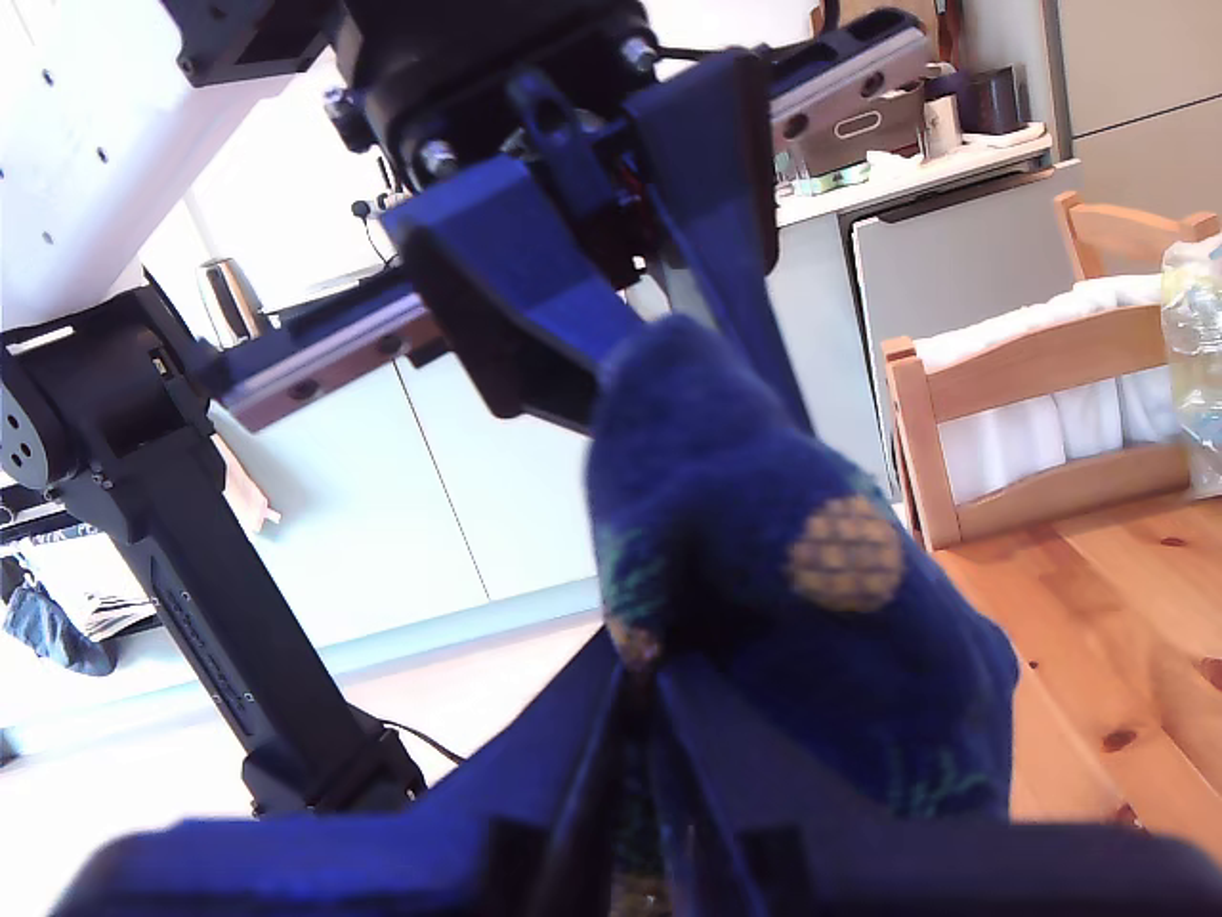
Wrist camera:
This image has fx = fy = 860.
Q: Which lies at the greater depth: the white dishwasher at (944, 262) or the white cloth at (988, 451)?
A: The white dishwasher.
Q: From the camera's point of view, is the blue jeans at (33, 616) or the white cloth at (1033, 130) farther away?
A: The blue jeans.
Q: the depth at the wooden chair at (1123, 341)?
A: 77.0 cm.
